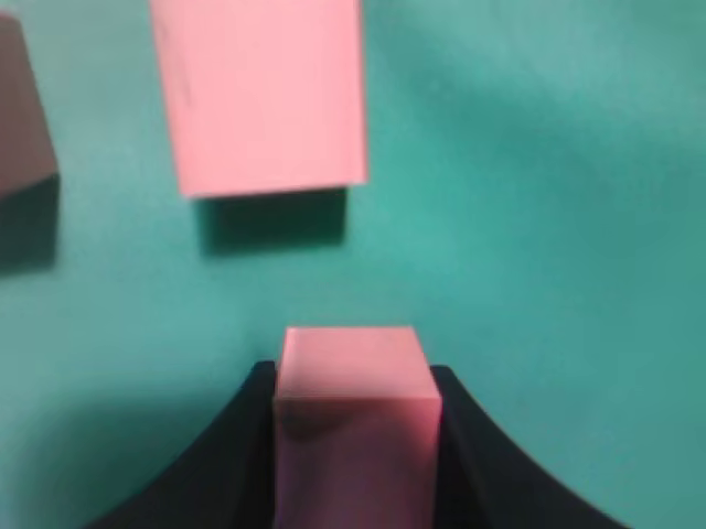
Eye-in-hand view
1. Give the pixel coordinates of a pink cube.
(353, 386)
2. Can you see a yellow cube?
No
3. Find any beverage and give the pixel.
No beverage in view
